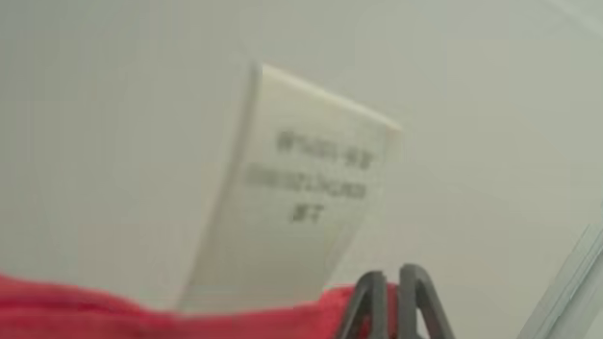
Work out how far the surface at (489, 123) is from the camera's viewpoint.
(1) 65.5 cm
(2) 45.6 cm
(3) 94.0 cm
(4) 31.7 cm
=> (2)
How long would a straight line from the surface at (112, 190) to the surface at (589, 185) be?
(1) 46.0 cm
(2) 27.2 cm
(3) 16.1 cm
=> (1)
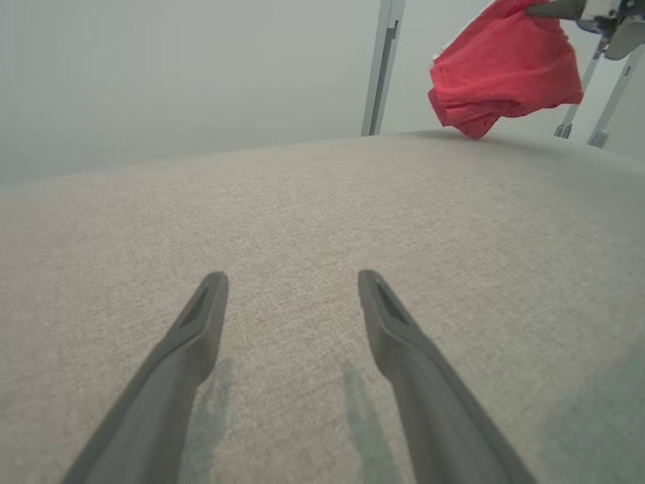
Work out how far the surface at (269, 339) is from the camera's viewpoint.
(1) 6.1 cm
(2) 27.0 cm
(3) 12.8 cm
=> (3)
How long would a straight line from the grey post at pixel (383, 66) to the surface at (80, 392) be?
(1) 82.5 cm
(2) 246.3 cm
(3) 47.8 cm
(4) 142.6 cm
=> (1)
